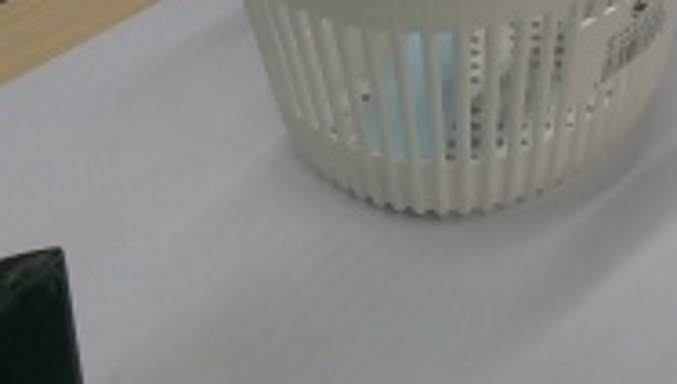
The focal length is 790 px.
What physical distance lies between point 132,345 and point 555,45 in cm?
15.7

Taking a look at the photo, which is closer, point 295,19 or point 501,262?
point 295,19

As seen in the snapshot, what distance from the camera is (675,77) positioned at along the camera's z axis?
0.302m

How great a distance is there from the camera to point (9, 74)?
1.281 ft

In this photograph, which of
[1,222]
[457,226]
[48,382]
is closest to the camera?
[48,382]

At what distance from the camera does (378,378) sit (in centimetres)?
23.2

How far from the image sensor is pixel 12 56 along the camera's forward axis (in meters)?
0.401

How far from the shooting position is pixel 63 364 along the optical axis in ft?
0.287

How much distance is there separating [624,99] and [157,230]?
0.166 meters

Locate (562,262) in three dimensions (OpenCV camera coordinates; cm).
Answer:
(7.3, 2.3, 25.1)

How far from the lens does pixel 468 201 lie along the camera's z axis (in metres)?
0.254

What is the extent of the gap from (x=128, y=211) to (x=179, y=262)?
0.108ft

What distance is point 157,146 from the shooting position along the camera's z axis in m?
0.311

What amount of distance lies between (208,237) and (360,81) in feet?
0.290

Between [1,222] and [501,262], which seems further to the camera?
[1,222]

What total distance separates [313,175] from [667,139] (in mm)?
131

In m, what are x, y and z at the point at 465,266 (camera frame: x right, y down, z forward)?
(0.042, 0.024, 0.255)

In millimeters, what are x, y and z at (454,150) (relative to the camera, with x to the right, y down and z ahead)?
(35, -12, 234)

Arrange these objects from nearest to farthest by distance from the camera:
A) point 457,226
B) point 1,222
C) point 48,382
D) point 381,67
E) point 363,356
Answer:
point 48,382 → point 381,67 → point 363,356 → point 457,226 → point 1,222

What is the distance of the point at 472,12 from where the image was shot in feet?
0.632

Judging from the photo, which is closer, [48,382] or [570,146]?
[48,382]

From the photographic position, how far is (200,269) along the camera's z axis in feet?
0.878
